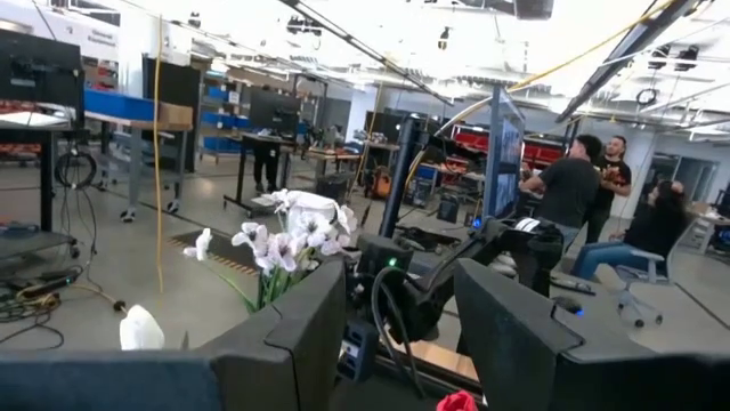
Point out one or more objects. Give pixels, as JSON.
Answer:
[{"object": "spray", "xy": [286, 233]}]

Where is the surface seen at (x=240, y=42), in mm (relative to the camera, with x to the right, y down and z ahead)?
(-2004, -2594, 5732)

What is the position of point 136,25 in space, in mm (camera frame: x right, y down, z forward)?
(-2931, -2313, 4611)

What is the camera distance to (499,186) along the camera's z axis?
1.177 metres

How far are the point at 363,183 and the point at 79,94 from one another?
3839mm

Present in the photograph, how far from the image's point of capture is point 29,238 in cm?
270.3

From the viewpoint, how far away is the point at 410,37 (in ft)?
17.657

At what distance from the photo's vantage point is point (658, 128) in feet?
16.943

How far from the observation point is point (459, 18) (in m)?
5.137

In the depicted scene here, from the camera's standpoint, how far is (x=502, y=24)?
16.115ft

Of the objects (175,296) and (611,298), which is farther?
(175,296)

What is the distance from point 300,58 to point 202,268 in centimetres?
399.3

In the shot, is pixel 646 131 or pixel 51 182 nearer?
pixel 51 182

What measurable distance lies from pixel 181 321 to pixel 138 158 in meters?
2.407

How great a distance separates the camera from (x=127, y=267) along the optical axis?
9.224 feet

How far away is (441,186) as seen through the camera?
559.4 centimetres

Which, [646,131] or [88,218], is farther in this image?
[646,131]

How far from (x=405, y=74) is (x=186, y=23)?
3292 mm
